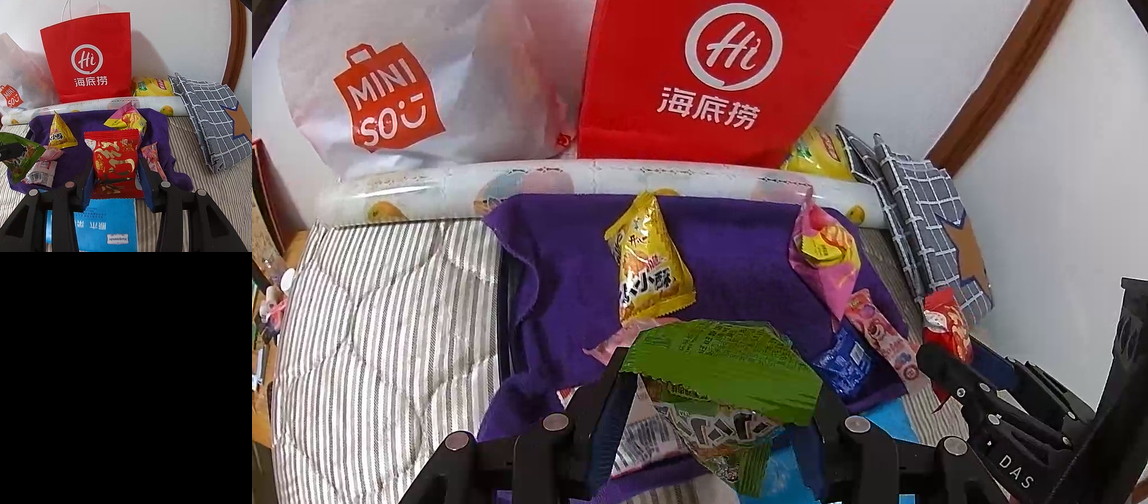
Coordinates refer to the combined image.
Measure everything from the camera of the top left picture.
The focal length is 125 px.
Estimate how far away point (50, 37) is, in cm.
21.6
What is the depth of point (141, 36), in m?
0.327
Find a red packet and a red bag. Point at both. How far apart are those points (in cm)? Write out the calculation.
Red packet: at (116, 158), depth ≈ 10.5 cm
Red bag: at (89, 62), depth ≈ 28.1 cm
Difference across the image ≈ 20.7 cm
Depth difference = 28.1 - 10.5 = 17.6 cm
Straight-line distance = √(difference across the image² + depth difference²) = √(20.7² + 17.6²) = 27.2 cm
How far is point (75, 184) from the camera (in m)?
0.076
